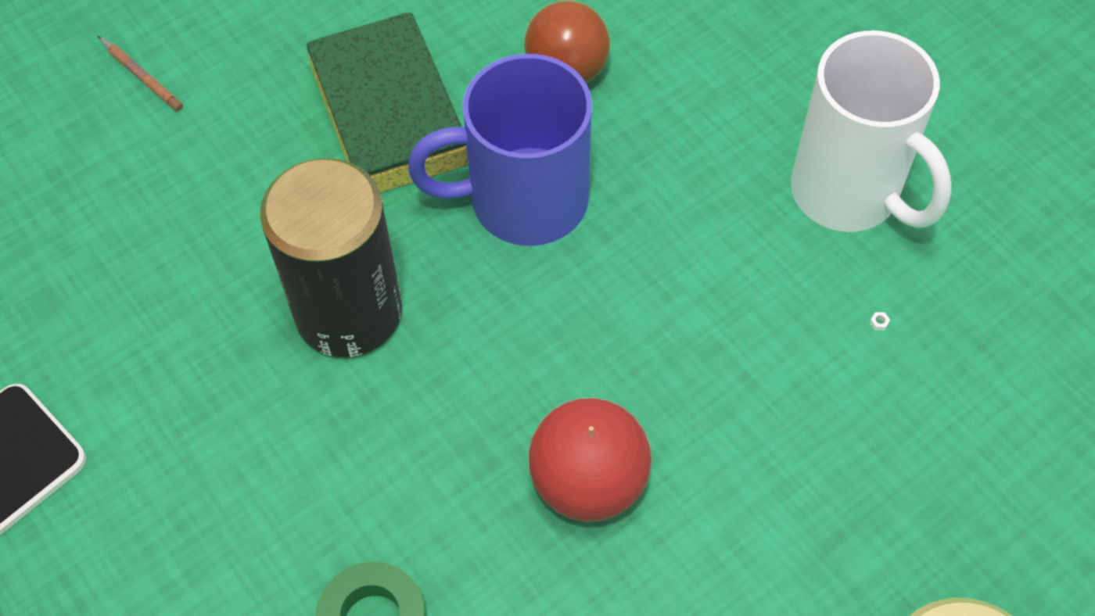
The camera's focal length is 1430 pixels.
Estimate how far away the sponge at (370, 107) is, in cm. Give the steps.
Actual size ≈ 7.6 cm
Edges: (332, 122), (441, 81)
Apparent size = √((441 − 332)² + (122 − 81)²) = 116 px
Distance from the camera = focal length × actual size ÷ apparent size = 1430 × 7.6 ÷ 116 = 93.7 cm
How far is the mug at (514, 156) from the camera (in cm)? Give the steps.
Actual size ≈ 11.3 cm
Edges: (477, 217), (570, 66)
Apparent size = √((570 − 477)² + (217 − 66)²) = 177 px
Distance from the camera = focal length × actual size ÷ apparent size = 1430 × 11.3 ÷ 177 = 91.3 cm
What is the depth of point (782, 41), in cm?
97.8
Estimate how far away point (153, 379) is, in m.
0.86
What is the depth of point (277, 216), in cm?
76.7
